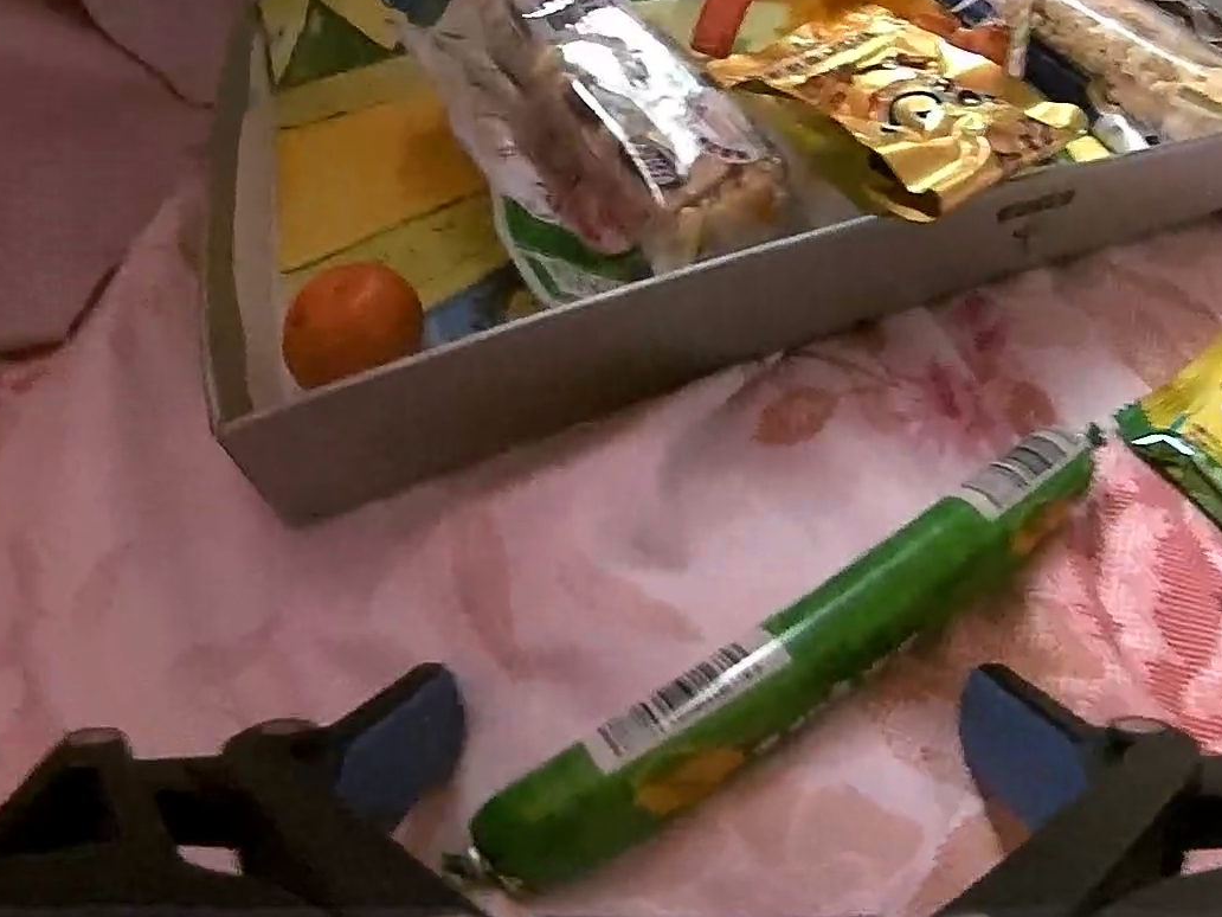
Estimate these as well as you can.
> If you stood beside the camera facing the same way as the lens, which side is the gold snack packet near x=940, y=120 on, right or left?
Right
> A crop window starts centred on the image; to move it farther from the shallow grey cardboard tray near x=341, y=446, should it slide left or right?
Right
